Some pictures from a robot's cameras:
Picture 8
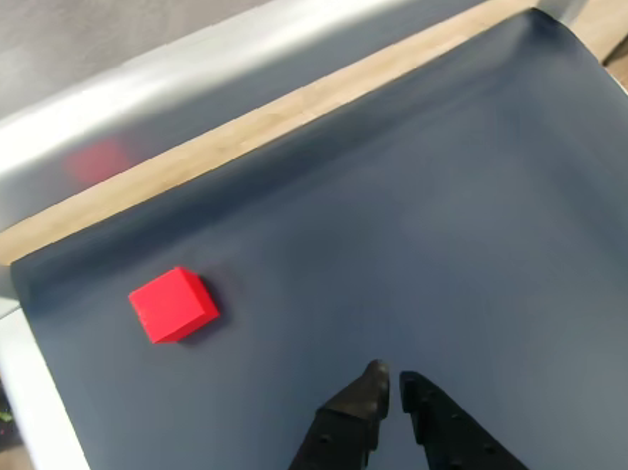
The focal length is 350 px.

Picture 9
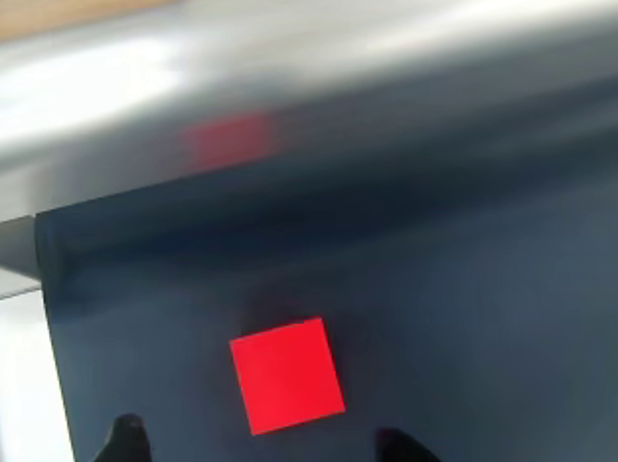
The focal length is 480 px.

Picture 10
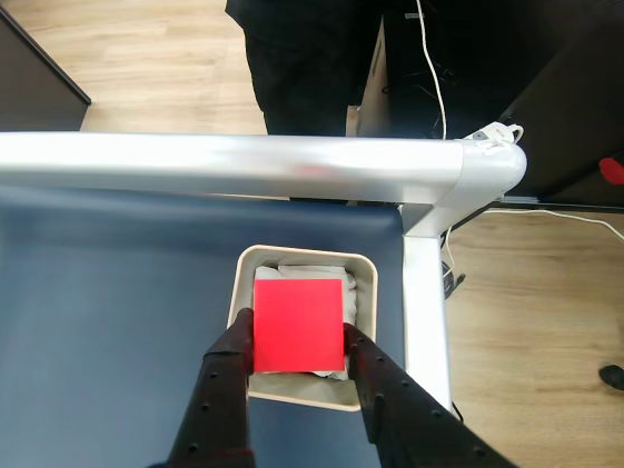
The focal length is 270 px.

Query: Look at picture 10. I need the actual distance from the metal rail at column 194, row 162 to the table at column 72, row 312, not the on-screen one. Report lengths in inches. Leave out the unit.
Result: 7.3
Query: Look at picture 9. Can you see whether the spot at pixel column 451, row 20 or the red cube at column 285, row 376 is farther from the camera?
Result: red cube at column 285, row 376
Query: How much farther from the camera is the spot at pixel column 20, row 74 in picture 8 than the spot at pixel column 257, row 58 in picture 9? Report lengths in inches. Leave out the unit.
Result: 51.0
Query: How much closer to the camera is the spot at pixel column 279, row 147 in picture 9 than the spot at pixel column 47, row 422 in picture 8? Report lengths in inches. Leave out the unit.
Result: 2.9
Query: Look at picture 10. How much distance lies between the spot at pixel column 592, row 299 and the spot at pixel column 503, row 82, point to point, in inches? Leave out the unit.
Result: 31.7
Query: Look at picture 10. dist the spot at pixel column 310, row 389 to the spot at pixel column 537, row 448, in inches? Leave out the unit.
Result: 43.3
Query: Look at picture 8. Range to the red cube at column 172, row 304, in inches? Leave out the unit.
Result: 7.4
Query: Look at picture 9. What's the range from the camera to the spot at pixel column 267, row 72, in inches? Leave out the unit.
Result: 4.1
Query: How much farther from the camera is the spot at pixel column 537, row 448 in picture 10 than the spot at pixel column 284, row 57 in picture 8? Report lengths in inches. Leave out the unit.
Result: 26.0
